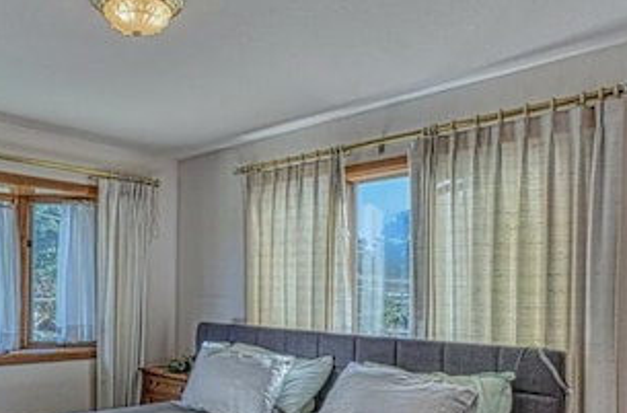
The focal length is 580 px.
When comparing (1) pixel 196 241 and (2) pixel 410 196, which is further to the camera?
(1) pixel 196 241

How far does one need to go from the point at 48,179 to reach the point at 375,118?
2112mm

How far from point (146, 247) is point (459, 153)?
2.25 m

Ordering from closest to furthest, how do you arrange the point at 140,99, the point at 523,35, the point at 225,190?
the point at 523,35 → the point at 140,99 → the point at 225,190

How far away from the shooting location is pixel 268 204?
12.8ft

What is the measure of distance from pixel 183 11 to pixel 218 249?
89.5 inches

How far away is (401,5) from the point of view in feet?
7.67

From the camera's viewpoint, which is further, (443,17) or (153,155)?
(153,155)

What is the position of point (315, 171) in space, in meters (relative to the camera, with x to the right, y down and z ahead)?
(-0.02, -0.20, 3.69)

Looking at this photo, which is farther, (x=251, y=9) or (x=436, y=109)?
(x=436, y=109)

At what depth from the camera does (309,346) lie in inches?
134

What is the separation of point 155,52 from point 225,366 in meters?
1.68

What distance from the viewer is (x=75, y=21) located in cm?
223

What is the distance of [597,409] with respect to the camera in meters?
2.57

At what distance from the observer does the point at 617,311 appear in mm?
2660

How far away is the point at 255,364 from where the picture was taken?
10.2 ft

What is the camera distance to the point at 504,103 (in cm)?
312

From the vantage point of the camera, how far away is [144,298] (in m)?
4.10

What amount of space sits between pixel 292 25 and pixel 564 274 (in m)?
1.57

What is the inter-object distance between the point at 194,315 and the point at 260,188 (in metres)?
1.17

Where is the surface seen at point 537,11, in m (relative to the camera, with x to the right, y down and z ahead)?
(0.78, -0.70, 2.49)

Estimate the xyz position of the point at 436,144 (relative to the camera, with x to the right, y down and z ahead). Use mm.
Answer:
(589, -292, 3244)

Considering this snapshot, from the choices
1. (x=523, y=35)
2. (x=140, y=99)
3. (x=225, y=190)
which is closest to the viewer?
(x=523, y=35)
